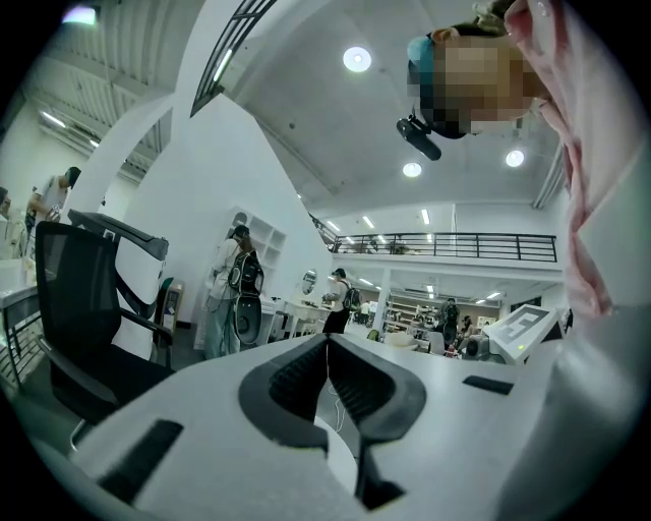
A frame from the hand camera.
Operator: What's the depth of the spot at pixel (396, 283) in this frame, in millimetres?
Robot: ~6039 mm.
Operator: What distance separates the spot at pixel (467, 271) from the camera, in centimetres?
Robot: ~310.8 cm.
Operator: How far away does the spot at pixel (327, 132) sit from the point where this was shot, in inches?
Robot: ~164.5 in.
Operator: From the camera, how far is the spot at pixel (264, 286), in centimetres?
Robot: ~241.7 cm.
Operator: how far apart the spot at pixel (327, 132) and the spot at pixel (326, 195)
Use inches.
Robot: ~125.2 in.
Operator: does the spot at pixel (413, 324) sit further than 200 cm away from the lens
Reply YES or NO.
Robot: YES.
